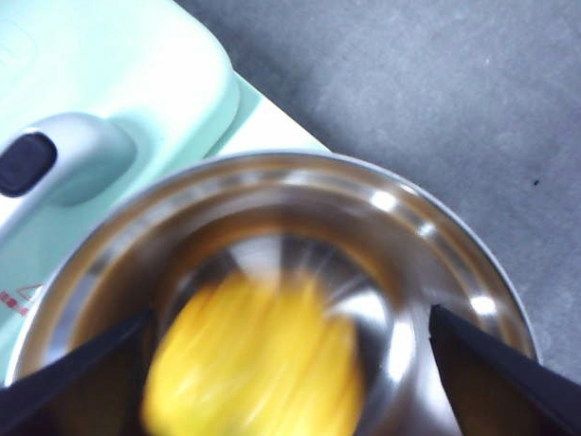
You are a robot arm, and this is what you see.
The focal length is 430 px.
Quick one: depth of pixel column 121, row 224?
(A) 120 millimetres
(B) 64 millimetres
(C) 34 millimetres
(A)
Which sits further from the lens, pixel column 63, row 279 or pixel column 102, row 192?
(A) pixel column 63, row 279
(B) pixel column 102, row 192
(B)
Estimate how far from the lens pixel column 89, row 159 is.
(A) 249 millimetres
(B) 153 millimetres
(B)
